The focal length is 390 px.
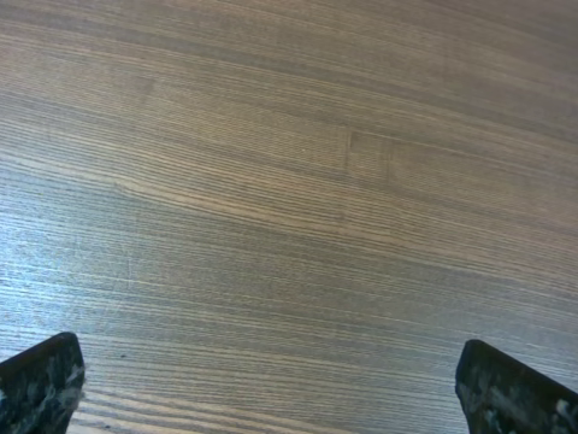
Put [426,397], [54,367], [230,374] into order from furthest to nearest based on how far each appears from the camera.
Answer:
[426,397] → [230,374] → [54,367]

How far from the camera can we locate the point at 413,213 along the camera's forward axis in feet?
1.04

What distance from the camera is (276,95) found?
12.95 inches

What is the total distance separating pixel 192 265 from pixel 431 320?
176 mm

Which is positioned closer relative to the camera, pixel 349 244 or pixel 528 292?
pixel 349 244

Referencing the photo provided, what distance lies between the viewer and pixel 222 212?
279mm

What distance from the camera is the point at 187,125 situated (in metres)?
0.30

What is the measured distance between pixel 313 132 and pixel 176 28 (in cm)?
14.9

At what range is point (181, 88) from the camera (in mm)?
310

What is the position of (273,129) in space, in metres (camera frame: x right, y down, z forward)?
(-0.013, -0.071, 0.316)

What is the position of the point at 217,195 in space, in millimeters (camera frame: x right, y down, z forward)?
(-52, -15, 283)

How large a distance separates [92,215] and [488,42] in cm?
42.0

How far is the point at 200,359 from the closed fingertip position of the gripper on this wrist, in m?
0.16

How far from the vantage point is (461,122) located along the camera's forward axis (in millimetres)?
366

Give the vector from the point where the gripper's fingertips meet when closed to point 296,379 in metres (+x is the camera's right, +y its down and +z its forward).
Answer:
(0.009, 0.070, 0.155)

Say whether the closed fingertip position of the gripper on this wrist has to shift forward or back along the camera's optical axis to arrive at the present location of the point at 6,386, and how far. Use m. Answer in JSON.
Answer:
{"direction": "back", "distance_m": 0.029}

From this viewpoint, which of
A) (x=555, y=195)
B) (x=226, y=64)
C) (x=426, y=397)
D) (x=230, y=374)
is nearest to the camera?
(x=230, y=374)

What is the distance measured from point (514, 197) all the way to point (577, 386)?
0.504ft

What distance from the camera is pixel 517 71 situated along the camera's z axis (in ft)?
1.35

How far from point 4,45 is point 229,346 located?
0.929 feet

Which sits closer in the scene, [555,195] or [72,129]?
[72,129]

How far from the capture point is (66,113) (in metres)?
0.28

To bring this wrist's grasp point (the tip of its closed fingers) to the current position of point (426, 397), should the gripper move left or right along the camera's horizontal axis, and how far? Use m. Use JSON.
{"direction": "right", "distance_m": 0.097}

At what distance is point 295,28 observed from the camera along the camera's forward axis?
0.36m

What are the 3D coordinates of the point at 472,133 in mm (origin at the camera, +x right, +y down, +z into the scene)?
(169, -77, 364)

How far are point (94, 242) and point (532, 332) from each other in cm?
32.6

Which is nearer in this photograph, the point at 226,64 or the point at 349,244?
the point at 349,244
